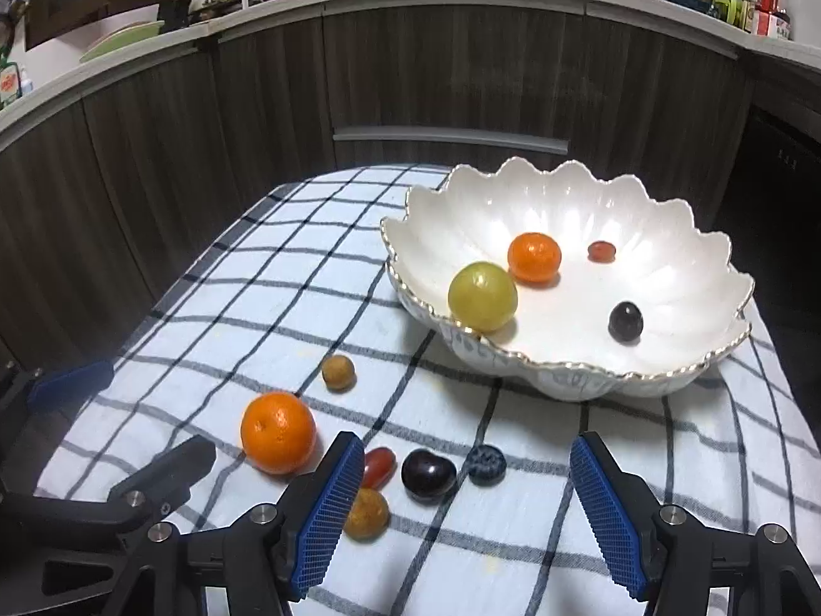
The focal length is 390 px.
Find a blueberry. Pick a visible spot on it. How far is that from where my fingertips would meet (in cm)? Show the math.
Where the fingertips would meet: at (469, 439), depth ≈ 12.9 cm
Blueberry: at (485, 463), depth ≈ 19.9 cm
Ahead = object depth − fingertip depth = 19.9 − 12.9 = 7.0 cm
Right of the fingertips ≈ 0.9 cm
Down from the fingertips ≈ 3.3 cm
Total distance = √(ahead² + right² + down²) = √(7.0² + 0.9² + 3.3²) = 7.8 cm
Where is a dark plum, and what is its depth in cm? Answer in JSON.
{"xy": [427, 473], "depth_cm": 18.5}
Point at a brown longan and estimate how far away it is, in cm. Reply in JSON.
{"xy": [338, 371], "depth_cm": 23.7}
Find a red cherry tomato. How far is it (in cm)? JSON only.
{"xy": [378, 464], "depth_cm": 19.5}
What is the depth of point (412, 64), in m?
0.714
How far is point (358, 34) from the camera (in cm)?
66.3
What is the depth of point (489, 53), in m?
0.673
